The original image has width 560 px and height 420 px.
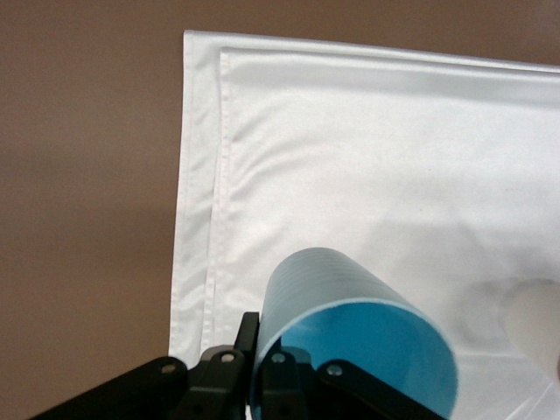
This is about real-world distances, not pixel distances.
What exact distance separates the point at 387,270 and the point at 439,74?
23.1 cm

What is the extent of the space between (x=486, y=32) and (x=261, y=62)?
0.247m

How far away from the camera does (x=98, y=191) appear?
0.399 m

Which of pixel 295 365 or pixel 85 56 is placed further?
pixel 85 56

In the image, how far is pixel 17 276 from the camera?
0.416m

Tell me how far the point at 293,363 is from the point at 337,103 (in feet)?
1.049

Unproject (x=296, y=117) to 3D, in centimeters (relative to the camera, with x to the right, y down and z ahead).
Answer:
(1.5, -10.8, 38.1)

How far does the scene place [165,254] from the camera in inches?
16.12

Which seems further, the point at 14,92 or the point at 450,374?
the point at 14,92

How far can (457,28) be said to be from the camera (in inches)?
14.41

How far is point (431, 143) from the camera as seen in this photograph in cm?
38.5

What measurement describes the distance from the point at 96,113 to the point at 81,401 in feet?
1.214

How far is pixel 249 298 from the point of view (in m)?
0.415

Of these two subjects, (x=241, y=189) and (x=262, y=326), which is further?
(x=241, y=189)

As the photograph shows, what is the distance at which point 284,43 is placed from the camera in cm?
36.9

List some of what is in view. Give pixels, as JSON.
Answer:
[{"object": "blue cup", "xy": [342, 306]}]

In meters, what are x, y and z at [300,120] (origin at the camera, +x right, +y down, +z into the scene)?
(0.020, -0.105, 0.382)

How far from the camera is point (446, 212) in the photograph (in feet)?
1.306
